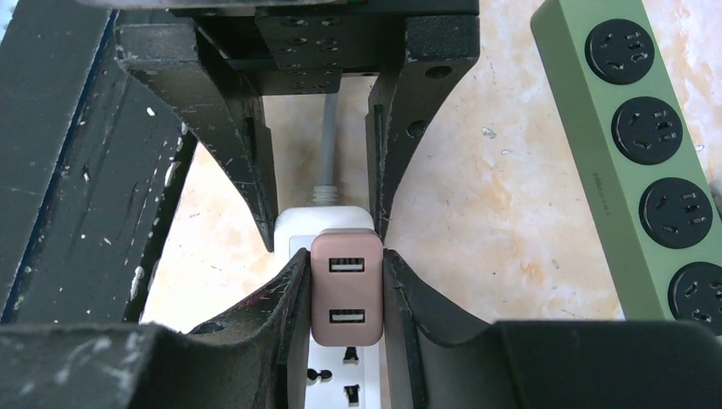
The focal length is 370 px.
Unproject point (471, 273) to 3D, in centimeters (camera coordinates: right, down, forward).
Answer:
(6.3, 3.8, 21.0)

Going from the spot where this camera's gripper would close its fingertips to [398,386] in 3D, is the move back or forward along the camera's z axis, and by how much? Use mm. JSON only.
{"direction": "back", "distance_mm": 57}

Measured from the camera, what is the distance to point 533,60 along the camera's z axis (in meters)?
0.22

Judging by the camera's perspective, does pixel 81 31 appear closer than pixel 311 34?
No

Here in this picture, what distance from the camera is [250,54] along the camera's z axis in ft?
0.44

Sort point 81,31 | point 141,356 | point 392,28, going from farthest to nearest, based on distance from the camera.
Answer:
point 81,31, point 392,28, point 141,356

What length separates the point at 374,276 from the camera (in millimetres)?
128

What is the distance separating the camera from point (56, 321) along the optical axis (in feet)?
0.66

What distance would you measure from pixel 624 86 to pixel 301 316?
0.20 metres

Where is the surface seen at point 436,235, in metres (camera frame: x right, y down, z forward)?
(0.043, 0.016, 0.212)

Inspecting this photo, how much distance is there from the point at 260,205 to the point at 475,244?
0.403 ft

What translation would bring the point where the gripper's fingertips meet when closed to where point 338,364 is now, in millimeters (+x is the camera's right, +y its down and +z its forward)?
(-7, 52, 20)

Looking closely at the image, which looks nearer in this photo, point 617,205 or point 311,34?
point 311,34

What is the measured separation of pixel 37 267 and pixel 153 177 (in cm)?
7.9

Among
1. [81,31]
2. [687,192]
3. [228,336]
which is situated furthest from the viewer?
[81,31]

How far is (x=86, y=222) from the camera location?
0.21 meters

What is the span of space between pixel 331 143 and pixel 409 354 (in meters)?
0.15

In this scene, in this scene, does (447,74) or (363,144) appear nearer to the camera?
(447,74)

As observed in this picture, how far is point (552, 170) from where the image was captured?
21.7 cm

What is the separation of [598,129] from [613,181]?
0.03 metres

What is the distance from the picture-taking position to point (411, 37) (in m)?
0.10

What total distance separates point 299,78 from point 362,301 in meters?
0.09

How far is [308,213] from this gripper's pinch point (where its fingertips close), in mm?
38

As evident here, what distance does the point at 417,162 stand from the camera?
0.22 m

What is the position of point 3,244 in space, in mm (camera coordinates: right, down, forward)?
(-196, 20, 200)

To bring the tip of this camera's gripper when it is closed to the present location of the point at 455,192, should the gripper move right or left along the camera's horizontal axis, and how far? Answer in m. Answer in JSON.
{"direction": "right", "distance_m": 0.059}

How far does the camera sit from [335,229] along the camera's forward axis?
5.65 inches
